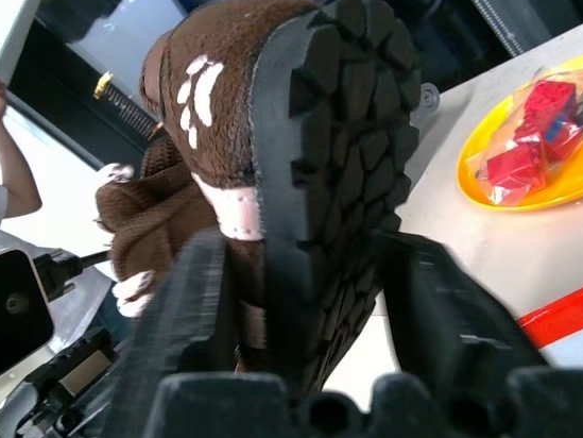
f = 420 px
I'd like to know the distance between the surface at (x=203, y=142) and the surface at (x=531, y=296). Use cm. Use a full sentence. Measured in 3D, the distance from the surface at (x=203, y=142) to the surface at (x=531, y=296) is 32.4cm.
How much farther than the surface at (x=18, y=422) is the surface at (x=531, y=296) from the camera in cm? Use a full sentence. With the surface at (x=18, y=422) set to zero depth, the surface at (x=531, y=296) sits at 19.7cm.
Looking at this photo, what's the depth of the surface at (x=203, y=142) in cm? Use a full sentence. From the viewpoint of this photo, the surface at (x=203, y=142) is 7.9cm away.
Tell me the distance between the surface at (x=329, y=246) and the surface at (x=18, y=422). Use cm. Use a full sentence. The distance from the surface at (x=329, y=246) to the surface at (x=18, y=422) is 11.7cm.
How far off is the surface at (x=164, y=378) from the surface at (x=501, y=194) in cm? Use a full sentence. The surface at (x=501, y=194) and the surface at (x=164, y=378) sit about 38.0cm from each other.
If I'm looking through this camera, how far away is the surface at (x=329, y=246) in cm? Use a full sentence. The distance from the camera to the surface at (x=329, y=246) is 8.0cm.
